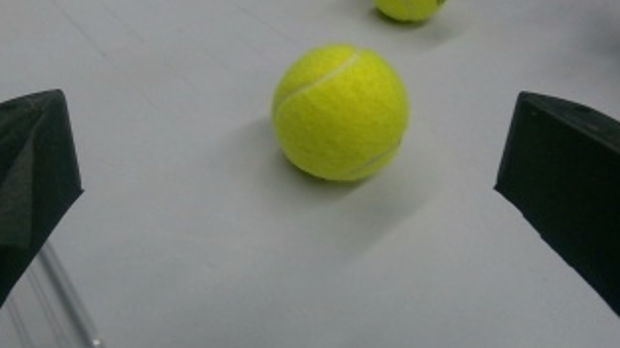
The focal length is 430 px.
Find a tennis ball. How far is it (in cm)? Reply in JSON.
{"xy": [341, 101], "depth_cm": 18.4}
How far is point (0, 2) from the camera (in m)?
0.34
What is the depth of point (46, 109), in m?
0.08
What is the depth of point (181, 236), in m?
0.19
